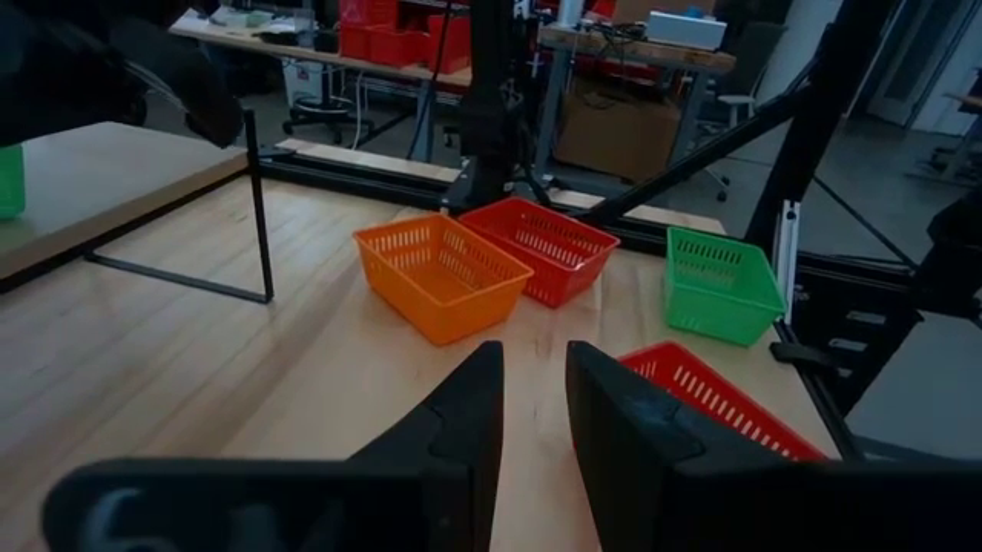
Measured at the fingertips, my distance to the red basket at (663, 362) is 338 mm.
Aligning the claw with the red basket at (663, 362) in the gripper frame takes 131 mm right and 151 mm down.
